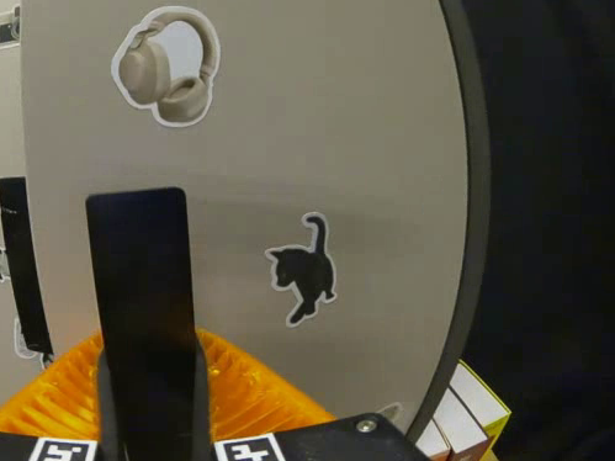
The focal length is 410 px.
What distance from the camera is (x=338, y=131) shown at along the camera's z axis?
215mm

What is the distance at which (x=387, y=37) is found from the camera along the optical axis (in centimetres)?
21.7

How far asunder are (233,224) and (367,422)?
14.0 cm

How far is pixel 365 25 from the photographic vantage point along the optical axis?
0.21m

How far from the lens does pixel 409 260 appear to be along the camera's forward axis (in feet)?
0.83

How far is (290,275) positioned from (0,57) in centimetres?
26.4

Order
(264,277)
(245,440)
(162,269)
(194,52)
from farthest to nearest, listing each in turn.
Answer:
(264,277), (194,52), (162,269), (245,440)

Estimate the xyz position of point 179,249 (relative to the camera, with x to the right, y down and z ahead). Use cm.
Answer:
(-4.7, 0.9, 14.3)

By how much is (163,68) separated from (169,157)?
0.172 ft

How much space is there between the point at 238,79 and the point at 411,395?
0.29 m

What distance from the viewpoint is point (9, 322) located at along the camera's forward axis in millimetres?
242

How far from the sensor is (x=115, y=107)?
6.57 inches

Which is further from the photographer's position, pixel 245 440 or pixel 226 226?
pixel 226 226

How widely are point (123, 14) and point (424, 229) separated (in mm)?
227

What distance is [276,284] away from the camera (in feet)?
0.72

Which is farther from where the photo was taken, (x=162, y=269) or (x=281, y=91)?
(x=281, y=91)

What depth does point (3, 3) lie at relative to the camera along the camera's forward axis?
0.18 meters

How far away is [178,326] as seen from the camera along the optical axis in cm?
14.1

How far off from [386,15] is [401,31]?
1.5 centimetres

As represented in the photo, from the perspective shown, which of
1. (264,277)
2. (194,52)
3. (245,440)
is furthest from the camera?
(264,277)

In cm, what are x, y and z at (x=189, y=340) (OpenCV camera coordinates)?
(-4.1, 4.9, 14.2)

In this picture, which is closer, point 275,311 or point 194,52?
point 194,52

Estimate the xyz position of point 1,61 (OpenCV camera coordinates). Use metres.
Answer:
(-0.210, -0.134, 0.193)
